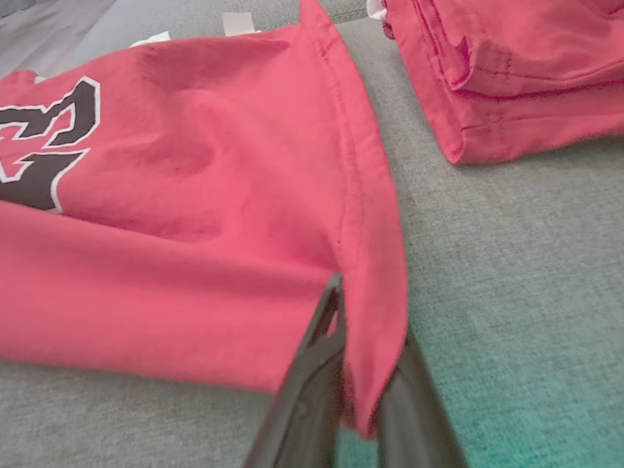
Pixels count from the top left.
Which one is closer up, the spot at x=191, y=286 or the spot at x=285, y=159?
spot at x=191, y=286

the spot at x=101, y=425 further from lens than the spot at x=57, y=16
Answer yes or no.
No.

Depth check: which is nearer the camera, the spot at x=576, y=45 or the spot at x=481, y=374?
spot at x=481, y=374

